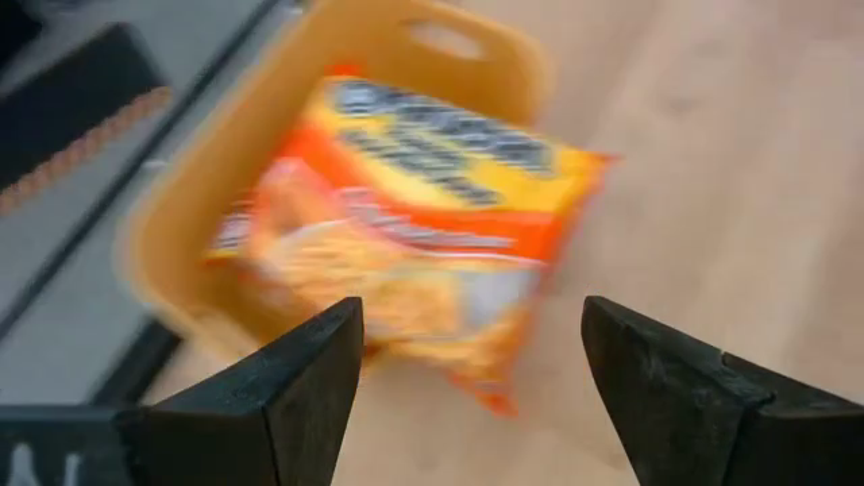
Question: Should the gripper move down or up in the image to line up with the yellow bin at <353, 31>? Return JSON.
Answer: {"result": "up"}

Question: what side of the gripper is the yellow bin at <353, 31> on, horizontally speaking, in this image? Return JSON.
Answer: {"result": "left"}

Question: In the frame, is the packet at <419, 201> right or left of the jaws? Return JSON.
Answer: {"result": "left"}

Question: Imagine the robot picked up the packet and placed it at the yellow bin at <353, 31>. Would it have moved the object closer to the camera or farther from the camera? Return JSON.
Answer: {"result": "farther"}

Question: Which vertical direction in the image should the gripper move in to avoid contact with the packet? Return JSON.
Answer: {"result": "down"}

